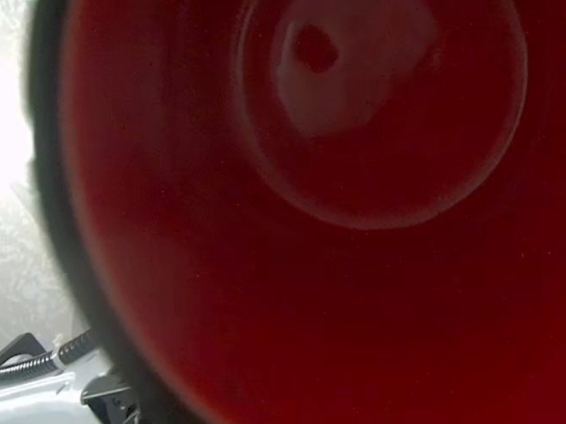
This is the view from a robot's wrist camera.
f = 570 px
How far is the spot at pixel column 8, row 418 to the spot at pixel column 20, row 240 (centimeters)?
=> 48.0 centimeters
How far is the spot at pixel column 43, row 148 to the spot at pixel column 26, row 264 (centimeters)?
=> 85.2 centimeters
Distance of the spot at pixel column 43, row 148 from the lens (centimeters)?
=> 5.7 centimeters
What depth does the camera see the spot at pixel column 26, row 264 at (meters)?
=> 0.863 meters
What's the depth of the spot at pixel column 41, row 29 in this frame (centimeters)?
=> 5.6 centimeters
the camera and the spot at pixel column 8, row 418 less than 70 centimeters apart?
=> yes
